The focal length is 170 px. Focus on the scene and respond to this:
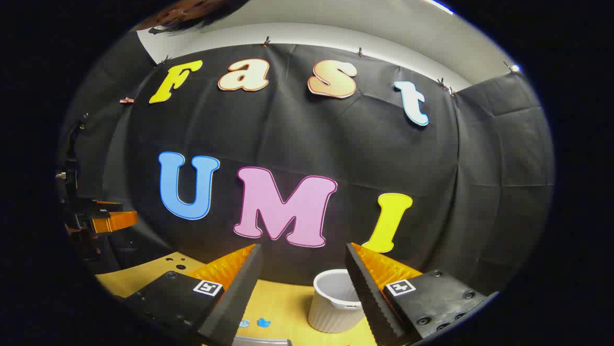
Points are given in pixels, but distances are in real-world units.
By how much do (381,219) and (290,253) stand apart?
39.9 centimetres

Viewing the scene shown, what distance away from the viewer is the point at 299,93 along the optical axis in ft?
2.058

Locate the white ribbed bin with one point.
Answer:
[333, 301]

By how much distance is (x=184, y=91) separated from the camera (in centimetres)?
55.6

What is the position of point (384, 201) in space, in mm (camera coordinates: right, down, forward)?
(309, 129, 613)

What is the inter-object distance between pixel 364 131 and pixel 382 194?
0.291 meters

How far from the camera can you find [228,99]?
2.017ft

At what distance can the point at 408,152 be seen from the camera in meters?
0.622

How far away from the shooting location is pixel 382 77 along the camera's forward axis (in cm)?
63.7

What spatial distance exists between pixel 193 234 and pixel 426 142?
116.9cm

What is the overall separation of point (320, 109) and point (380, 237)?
642 millimetres

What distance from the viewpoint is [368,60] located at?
0.641 m

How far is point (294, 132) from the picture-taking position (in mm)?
615

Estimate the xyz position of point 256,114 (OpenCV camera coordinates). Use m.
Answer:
(-0.203, -0.267, 0.622)

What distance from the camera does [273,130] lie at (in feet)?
2.025
